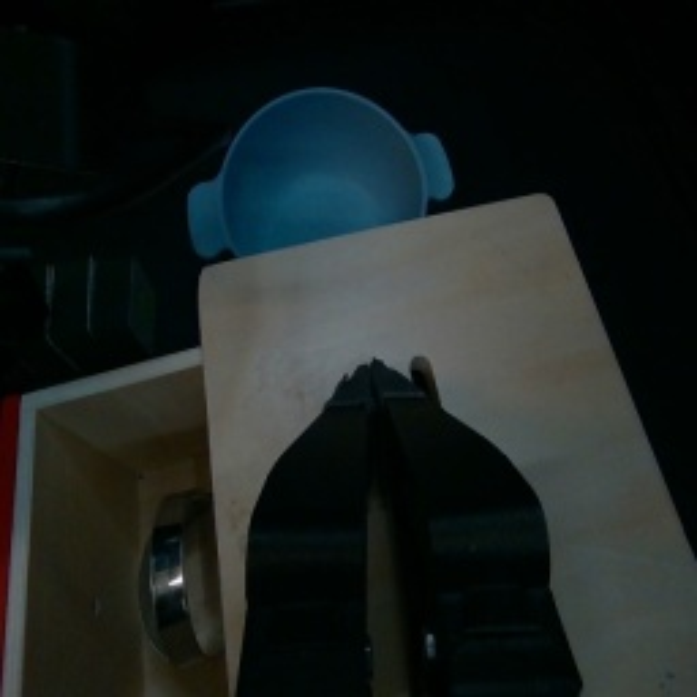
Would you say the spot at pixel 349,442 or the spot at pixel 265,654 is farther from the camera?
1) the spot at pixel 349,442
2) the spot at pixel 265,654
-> 1
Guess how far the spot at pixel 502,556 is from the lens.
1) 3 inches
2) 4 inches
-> 1
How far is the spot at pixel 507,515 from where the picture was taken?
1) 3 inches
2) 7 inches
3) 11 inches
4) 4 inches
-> 1
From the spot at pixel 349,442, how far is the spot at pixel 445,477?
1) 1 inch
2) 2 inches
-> 1
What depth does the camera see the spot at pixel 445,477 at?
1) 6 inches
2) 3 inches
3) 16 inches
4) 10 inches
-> 2
